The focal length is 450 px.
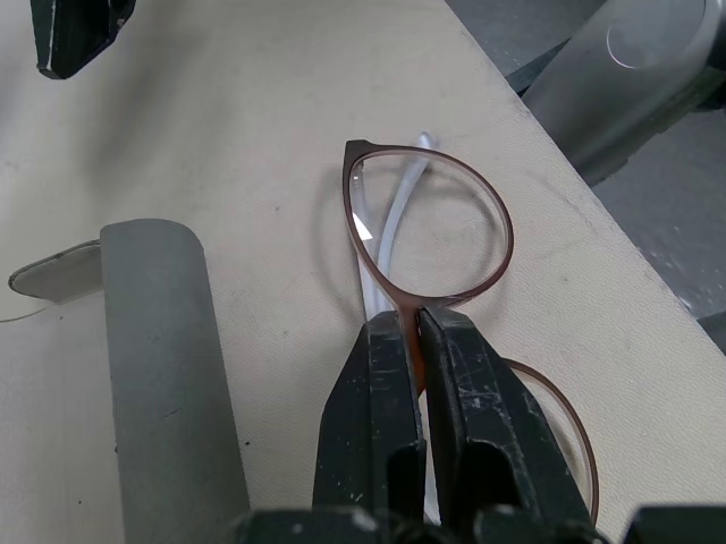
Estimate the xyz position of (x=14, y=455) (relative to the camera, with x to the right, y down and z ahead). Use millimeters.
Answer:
(-112, 58, 142)

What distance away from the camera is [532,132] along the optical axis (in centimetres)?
14.4

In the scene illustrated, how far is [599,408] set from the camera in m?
0.120

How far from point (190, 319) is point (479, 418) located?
8.5 cm

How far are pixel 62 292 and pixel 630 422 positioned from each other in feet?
0.578

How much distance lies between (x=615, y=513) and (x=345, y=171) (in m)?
0.123

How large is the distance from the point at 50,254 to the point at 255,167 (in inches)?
3.21

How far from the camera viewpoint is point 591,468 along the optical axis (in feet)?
0.373

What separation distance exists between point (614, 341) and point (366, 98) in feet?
0.365

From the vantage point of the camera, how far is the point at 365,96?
6.18 inches

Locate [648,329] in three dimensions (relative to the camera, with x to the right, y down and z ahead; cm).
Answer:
(7.9, 1.5, 12.3)

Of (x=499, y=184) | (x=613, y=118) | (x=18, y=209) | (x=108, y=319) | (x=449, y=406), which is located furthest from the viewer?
(x=613, y=118)

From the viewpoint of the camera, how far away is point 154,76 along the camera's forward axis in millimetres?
174

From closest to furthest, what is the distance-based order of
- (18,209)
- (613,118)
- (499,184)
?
1. (499,184)
2. (18,209)
3. (613,118)

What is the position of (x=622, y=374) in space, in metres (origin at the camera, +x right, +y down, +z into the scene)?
(0.071, 0.027, 0.121)

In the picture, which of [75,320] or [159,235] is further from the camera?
[75,320]

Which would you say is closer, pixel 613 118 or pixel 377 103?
pixel 377 103

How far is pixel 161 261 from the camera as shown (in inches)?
4.80

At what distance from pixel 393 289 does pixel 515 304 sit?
37mm

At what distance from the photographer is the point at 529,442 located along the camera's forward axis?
6.1 centimetres

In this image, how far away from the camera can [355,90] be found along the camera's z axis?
0.520ft

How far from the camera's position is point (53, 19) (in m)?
0.109

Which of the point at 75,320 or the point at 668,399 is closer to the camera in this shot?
the point at 668,399
